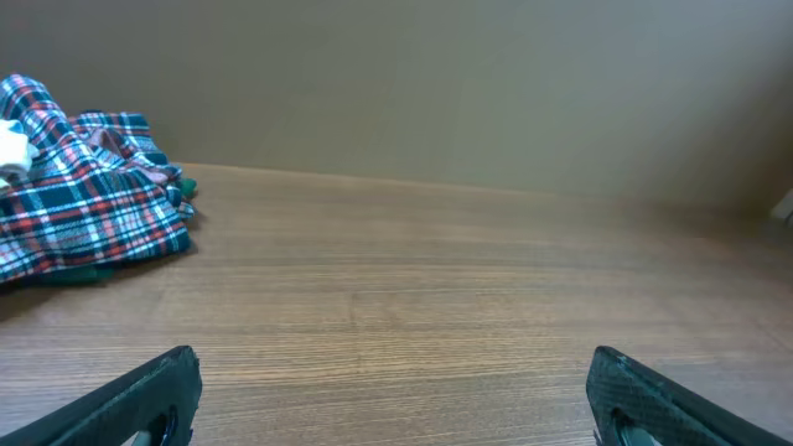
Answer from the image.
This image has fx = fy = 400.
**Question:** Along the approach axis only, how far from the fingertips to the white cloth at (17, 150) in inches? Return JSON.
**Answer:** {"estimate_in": 9.2}

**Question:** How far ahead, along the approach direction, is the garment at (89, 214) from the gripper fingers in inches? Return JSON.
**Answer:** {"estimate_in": 8.8}

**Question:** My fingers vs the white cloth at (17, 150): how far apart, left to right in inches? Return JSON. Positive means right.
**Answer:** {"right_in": -11.7}

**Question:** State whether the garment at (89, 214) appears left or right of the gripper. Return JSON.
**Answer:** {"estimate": "left"}

